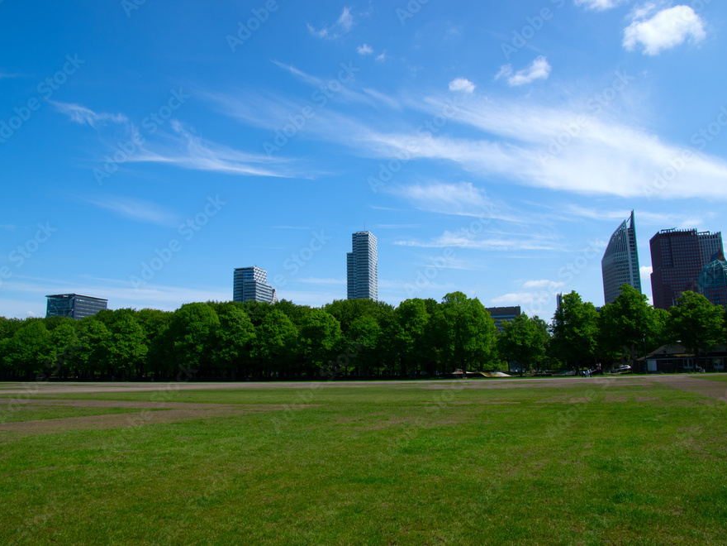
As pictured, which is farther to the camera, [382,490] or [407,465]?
[407,465]

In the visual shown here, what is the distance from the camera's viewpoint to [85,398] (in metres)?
35.1

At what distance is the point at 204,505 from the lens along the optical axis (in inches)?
319

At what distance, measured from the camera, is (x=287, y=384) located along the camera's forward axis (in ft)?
221

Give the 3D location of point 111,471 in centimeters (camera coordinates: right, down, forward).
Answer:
(-558, 441, 1059)

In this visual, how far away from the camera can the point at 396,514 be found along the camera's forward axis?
293 inches

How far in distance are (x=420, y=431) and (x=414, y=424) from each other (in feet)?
6.03

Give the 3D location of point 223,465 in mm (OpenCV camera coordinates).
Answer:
(-3223, 4437, 11052)

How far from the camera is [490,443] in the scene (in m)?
13.2

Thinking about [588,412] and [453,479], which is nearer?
[453,479]

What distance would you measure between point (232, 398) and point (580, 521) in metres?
31.0

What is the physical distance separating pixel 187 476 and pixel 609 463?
9.02 m

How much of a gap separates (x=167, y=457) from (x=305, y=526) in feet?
21.6

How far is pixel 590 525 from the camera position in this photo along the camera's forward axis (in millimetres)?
6911

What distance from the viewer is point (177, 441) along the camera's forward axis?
14.4 metres

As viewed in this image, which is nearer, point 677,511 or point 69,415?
point 677,511

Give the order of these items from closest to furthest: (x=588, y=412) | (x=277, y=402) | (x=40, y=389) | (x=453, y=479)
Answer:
(x=453, y=479), (x=588, y=412), (x=277, y=402), (x=40, y=389)

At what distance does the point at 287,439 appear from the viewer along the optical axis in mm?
14476

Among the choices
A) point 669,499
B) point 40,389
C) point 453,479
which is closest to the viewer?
point 669,499

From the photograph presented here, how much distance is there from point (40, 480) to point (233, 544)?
6.20 metres

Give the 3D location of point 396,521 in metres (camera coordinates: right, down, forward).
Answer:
(0.48, 3.70, 7.16)

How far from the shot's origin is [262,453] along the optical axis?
12.3 meters

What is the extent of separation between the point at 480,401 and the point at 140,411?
1831cm
